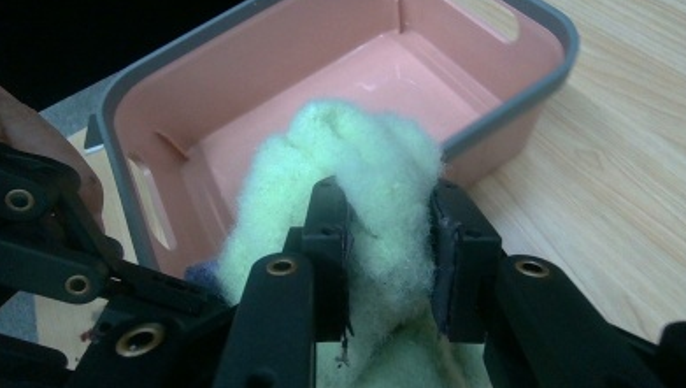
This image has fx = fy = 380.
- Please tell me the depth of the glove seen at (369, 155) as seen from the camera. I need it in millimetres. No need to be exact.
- 90 mm
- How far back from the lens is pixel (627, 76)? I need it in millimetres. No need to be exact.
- 291 mm
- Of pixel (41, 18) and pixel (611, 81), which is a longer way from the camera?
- pixel (41, 18)
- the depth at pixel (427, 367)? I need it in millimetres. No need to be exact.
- 84 mm
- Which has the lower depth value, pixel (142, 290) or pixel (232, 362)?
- pixel (232, 362)
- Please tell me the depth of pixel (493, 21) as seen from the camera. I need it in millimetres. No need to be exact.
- 302 mm
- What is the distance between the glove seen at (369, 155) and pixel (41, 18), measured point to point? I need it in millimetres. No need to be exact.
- 1227 mm
